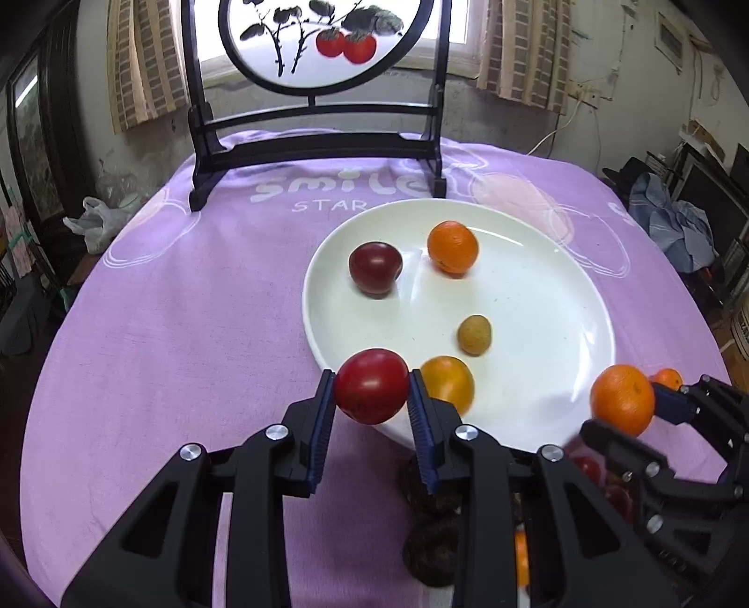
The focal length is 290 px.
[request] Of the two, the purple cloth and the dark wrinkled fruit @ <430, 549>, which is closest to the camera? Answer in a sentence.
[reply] Out of the purple cloth and the dark wrinkled fruit @ <430, 549>, closest to the camera is the dark wrinkled fruit.
